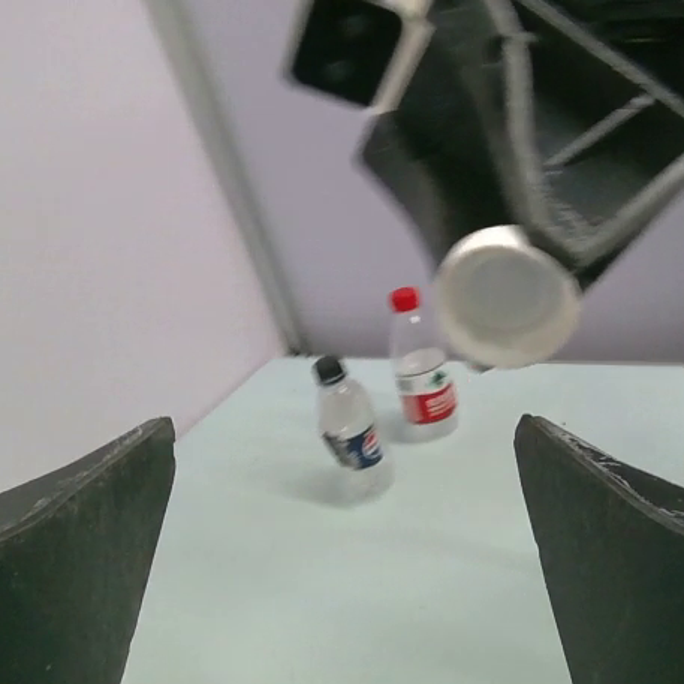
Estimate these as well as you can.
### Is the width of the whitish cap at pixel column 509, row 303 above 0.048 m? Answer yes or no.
no

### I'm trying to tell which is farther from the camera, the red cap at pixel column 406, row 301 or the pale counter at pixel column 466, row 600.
the red cap

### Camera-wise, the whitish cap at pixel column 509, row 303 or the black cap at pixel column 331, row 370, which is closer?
the whitish cap

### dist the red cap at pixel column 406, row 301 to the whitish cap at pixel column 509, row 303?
19.8 in

